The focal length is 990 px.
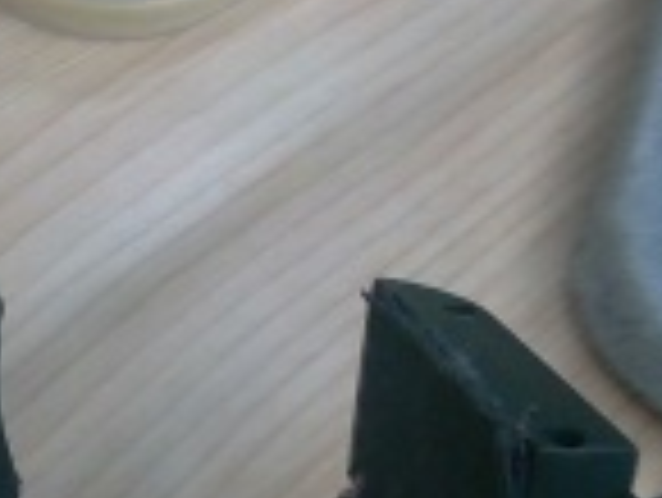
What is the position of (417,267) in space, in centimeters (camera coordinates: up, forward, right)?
(-0.4, 18.6, 1.4)

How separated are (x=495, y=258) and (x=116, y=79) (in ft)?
0.258

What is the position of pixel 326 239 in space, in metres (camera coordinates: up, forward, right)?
(0.002, 0.185, -0.002)

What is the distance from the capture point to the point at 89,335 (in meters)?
0.163

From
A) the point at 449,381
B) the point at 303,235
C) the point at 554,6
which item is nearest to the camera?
the point at 449,381

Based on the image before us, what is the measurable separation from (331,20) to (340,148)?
0.033 meters

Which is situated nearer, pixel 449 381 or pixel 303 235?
pixel 449 381

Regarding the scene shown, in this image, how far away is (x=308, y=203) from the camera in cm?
18.8

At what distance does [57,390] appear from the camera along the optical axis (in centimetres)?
15.7

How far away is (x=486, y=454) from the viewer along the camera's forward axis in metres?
0.081

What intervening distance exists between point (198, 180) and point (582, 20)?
3.67 inches

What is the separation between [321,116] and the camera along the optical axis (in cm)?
20.0

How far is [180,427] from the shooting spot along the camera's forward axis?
0.159m

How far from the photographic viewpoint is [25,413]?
0.503ft

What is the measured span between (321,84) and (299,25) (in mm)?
16

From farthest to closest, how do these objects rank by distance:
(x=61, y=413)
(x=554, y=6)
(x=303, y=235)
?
(x=554, y=6), (x=303, y=235), (x=61, y=413)

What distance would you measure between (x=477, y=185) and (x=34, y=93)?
0.281ft

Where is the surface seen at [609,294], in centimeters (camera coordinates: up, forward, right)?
(-0.8, 17.7, 4.4)

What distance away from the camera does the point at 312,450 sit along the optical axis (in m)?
0.162

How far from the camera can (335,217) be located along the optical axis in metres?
0.188

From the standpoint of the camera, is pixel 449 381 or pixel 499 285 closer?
pixel 449 381

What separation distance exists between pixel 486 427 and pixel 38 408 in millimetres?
94
